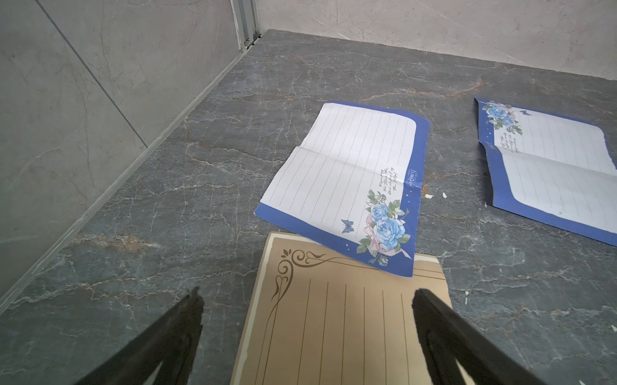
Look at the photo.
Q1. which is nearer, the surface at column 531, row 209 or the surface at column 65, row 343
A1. the surface at column 65, row 343

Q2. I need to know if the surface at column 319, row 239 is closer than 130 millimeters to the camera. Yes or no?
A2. no

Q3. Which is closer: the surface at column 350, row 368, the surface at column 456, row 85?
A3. the surface at column 350, row 368

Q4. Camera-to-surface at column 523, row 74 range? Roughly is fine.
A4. 307 millimeters

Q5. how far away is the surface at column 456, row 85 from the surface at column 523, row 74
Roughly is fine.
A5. 115 millimeters

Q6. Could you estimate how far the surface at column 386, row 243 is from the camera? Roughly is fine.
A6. 161 millimeters

